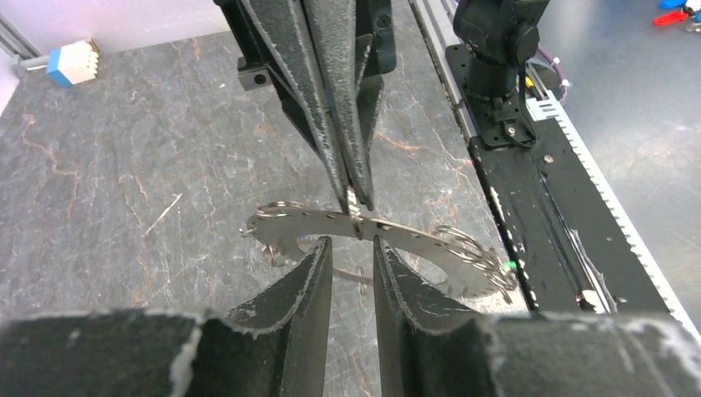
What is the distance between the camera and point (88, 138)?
roughly 53.0 centimeters

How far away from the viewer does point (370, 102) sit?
roughly 16.3 centimeters

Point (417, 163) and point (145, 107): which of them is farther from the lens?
point (145, 107)

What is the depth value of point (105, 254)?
roughly 42.2 centimeters

